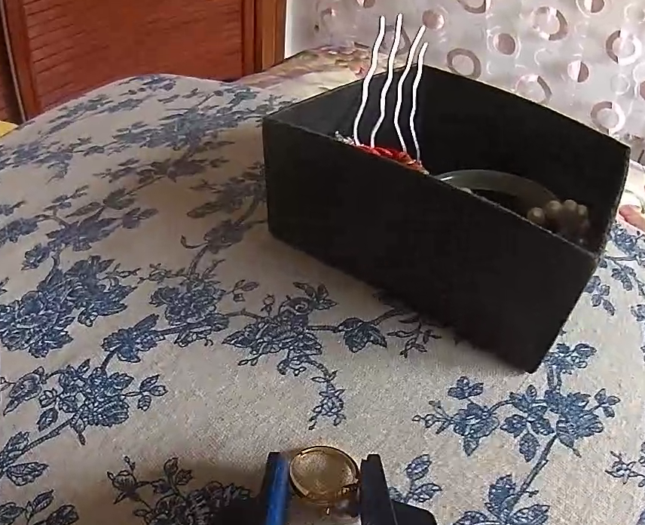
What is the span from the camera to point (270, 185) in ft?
0.615

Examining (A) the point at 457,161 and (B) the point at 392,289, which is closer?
(B) the point at 392,289

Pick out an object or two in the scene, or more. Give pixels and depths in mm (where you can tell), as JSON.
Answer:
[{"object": "gold ring", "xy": [323, 477]}, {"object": "wavy silver hair fork", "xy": [369, 80], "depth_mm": 216}]

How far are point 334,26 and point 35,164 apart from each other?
210.9 centimetres

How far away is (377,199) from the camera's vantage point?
15.7cm

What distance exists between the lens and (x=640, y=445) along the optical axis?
13.0 centimetres

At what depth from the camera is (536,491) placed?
119 mm

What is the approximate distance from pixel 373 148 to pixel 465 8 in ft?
6.311

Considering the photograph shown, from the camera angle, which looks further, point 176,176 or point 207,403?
point 176,176

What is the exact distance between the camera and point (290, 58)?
4.319 ft

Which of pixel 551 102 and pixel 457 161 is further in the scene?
pixel 551 102

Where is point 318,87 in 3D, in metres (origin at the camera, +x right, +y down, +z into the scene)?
(-0.010, -0.445, 1.115)

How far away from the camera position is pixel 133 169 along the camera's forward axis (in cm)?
25.7

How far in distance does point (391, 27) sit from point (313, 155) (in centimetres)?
208.2

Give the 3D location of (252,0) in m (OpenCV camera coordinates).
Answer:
(-0.198, -0.773, 1.187)

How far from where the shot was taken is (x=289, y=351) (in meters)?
0.157

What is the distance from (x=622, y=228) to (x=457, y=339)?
0.159 m

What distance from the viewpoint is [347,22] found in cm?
202.0
